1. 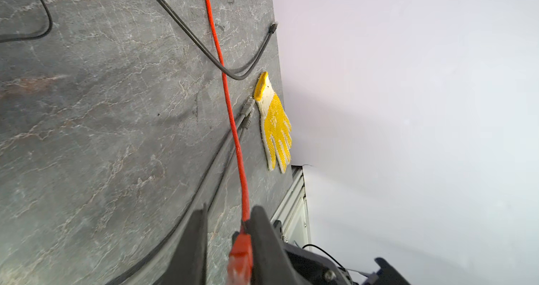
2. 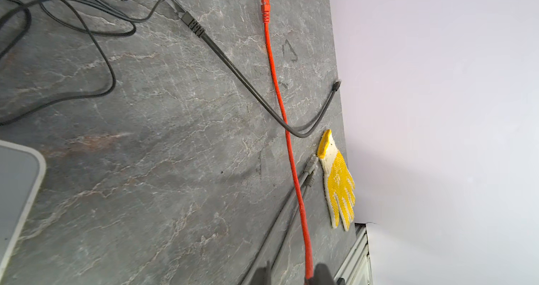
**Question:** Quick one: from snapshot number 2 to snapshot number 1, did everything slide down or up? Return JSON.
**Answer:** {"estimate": "up"}

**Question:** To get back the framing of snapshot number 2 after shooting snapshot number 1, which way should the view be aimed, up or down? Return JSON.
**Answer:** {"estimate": "up"}

